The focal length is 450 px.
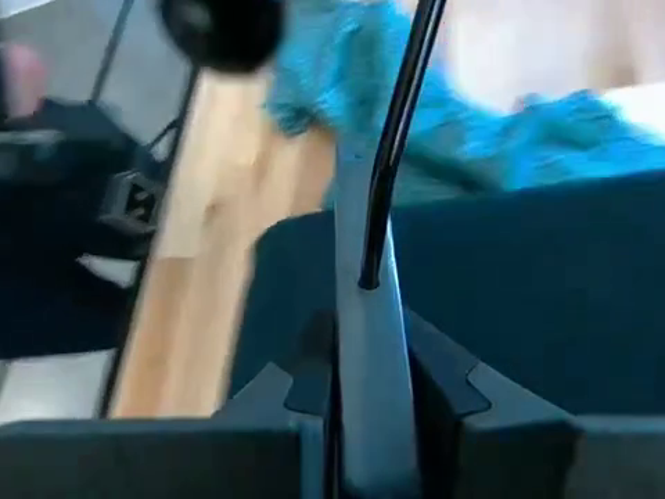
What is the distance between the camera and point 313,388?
0.215 feet

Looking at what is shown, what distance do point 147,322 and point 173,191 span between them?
132 millimetres

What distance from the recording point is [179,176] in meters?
0.45

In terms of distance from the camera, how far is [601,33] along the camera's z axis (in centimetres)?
33.7

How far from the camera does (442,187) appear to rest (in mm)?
326

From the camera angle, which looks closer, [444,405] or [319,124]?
[444,405]

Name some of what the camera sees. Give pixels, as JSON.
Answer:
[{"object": "grey hanger", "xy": [371, 345]}]

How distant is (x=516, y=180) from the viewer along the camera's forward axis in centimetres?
30.0

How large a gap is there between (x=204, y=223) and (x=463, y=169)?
0.24 metres

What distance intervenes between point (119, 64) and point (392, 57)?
6.651 ft

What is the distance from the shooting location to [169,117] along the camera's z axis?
492 millimetres

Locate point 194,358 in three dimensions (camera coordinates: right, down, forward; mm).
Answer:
(-115, 90, 369)

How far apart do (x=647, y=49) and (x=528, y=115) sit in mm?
96

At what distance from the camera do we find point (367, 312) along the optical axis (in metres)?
0.08

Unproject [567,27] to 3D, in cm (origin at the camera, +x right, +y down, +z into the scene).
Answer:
(18.2, -17.3, 34.9)

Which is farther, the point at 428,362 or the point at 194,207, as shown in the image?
the point at 194,207

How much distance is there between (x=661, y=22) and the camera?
12.72 inches
